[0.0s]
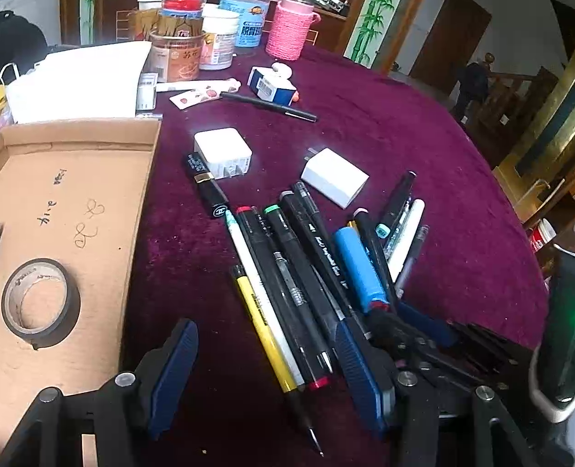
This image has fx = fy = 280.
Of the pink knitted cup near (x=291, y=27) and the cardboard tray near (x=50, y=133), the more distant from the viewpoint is the pink knitted cup.
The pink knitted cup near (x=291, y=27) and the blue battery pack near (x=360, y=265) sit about 52 cm from each other.
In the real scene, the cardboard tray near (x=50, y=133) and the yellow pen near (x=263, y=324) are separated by 28 cm, point to point.
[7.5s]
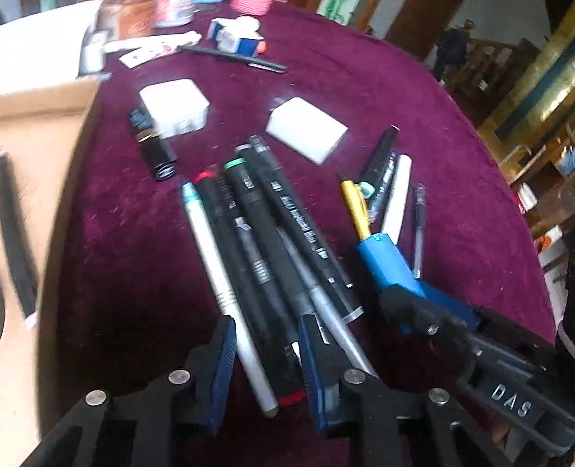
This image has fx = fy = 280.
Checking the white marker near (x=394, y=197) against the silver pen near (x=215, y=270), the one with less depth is the silver pen.
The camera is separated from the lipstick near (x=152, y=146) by 17 cm.
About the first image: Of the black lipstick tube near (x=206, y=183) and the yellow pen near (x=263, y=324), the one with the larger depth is the black lipstick tube.
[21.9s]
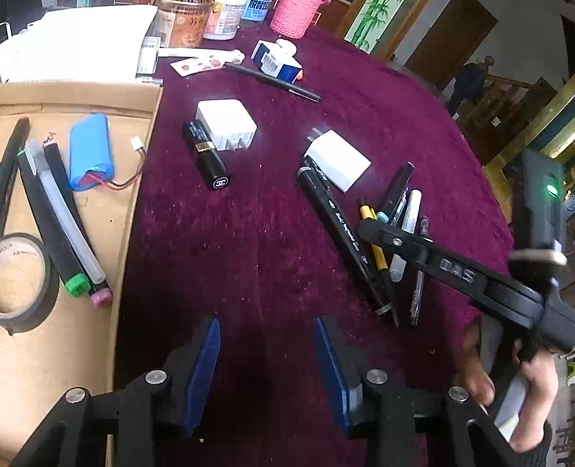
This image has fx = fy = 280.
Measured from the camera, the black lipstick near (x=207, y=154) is 21 cm away.
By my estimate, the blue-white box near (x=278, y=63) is 33 cm from the camera.
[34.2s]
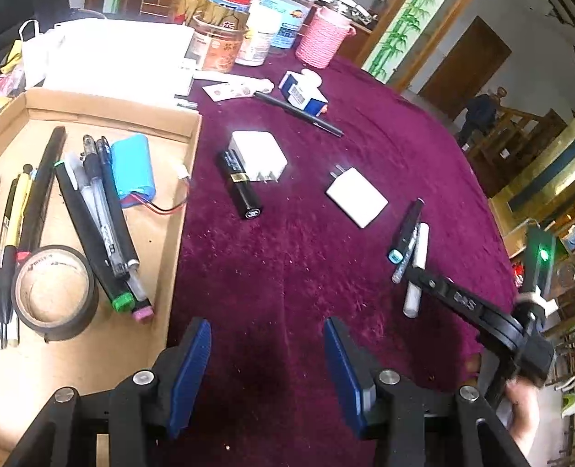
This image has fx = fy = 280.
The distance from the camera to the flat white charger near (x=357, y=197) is 28 cm.
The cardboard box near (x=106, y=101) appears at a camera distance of 21 cm.
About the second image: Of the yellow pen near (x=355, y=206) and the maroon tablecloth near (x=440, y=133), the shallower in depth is the yellow pen.
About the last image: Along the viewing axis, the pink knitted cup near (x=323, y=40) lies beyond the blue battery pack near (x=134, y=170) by 30 cm.
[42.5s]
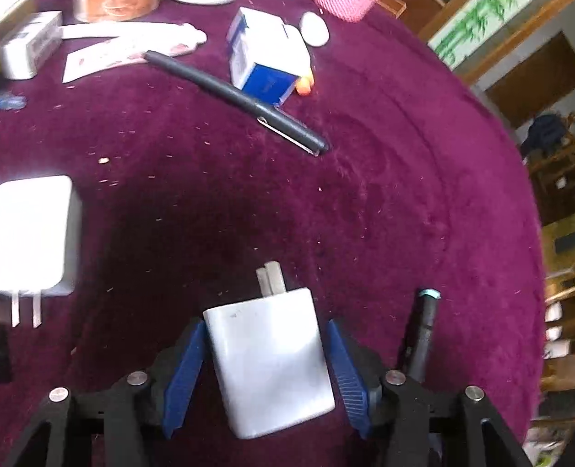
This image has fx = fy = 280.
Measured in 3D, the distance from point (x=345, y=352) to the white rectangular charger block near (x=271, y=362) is 3 cm.
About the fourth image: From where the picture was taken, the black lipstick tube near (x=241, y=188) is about 24 cm away.
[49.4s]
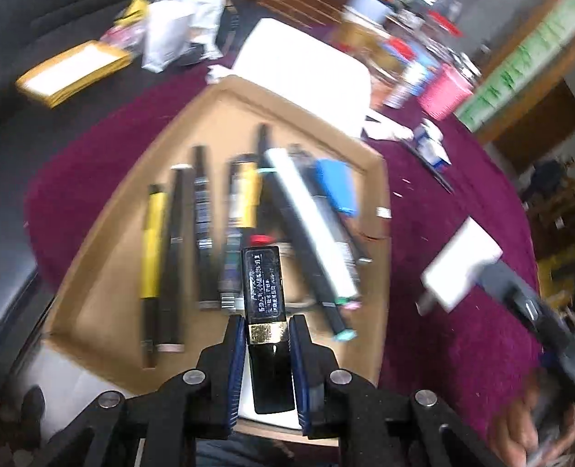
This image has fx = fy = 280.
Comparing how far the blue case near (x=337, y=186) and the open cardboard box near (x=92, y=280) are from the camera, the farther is the blue case.
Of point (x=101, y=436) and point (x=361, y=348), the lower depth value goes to point (x=101, y=436).
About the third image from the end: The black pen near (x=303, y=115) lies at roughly 37 cm from the camera.
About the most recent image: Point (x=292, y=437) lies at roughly 14 cm from the camera.
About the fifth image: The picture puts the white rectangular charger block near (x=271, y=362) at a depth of 10 cm.
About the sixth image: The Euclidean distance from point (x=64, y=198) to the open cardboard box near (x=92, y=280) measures 8 cm.
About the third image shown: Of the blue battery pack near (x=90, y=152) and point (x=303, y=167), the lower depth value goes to the blue battery pack near (x=90, y=152).
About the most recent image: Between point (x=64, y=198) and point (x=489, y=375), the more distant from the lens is point (x=489, y=375).
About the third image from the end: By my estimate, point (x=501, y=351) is 15 cm from the camera.
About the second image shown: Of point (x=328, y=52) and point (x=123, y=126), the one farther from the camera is point (x=328, y=52).
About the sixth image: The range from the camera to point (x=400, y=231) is 33 cm.
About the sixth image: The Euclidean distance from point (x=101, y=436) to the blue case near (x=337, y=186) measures 27 cm.
